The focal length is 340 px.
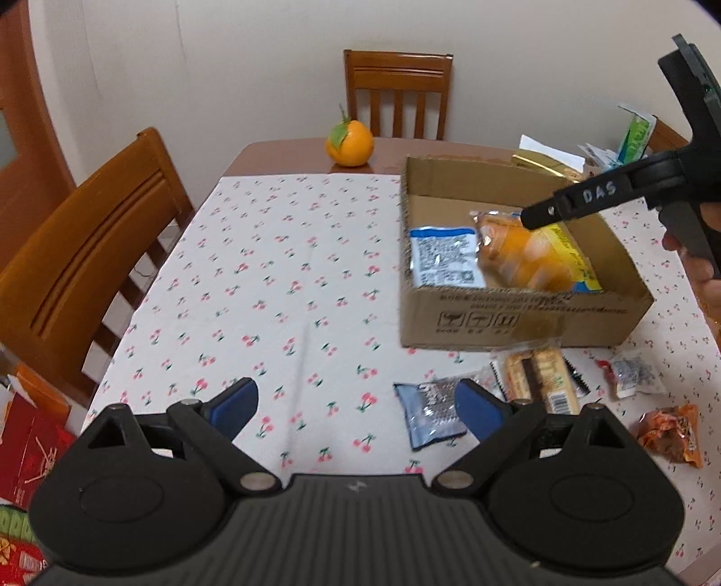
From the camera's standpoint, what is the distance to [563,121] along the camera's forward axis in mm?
1061

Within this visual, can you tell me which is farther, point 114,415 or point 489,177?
point 489,177

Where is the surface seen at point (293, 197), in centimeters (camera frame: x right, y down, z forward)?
(-9.3, -15.3, 46.7)

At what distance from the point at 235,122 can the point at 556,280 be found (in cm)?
135.2

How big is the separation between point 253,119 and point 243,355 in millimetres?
1231

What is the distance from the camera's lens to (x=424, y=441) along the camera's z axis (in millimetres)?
231

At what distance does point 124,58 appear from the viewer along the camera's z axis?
88.5 centimetres

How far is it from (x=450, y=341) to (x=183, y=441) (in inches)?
9.60

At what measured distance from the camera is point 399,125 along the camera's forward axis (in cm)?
112.7

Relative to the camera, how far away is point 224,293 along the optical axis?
1.135ft

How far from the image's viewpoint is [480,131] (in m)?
1.168

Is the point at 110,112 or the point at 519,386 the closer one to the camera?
the point at 519,386

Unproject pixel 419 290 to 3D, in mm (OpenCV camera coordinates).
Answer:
(45, -9, 238)

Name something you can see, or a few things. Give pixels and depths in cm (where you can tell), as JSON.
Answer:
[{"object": "orange fruit", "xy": [350, 143], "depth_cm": 49.3}, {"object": "small red-and-white packet", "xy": [631, 374], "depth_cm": 24.2}, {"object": "blue-grey packet", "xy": [431, 417], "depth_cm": 24.1}, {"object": "orange packet", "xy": [674, 433]}, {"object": "cardboard box", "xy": [518, 318], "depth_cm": 25.3}, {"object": "white-and-blue packet", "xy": [444, 257], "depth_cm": 33.4}]

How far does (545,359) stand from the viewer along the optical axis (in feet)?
0.838

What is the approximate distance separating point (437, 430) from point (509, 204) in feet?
1.156

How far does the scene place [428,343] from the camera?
28.7 cm

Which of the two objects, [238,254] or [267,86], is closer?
[238,254]
